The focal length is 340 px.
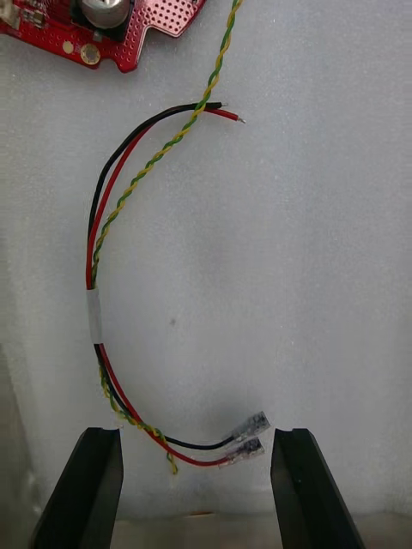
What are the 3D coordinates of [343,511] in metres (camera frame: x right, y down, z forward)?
(0.032, 0.053, 0.074)

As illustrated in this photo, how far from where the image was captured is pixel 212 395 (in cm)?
15.6

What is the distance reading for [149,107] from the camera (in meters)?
0.120

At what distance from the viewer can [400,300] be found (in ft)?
0.485

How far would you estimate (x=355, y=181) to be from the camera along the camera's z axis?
132 millimetres

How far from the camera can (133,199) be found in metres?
0.129

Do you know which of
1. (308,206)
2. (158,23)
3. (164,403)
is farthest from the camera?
(164,403)

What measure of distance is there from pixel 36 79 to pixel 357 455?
21.6cm

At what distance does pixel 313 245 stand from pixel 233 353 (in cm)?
5.8

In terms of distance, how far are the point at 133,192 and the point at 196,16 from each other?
6.2 centimetres

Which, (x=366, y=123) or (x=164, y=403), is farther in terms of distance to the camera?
(x=164, y=403)

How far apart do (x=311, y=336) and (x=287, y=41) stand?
0.115 m

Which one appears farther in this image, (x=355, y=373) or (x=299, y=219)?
(x=355, y=373)

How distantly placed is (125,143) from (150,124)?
0.011m

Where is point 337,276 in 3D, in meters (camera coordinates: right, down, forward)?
(0.059, 0.001, 0.143)

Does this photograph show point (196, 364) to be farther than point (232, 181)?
Yes

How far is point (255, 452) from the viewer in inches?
6.20

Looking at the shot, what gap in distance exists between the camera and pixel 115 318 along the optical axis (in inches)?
5.62

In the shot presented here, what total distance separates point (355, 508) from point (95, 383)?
148 millimetres

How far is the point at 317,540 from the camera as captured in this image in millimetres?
68

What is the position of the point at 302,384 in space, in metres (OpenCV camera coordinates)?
(0.048, 0.051, 0.157)

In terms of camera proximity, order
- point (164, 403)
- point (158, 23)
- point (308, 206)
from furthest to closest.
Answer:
point (164, 403)
point (308, 206)
point (158, 23)

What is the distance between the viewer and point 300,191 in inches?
5.18
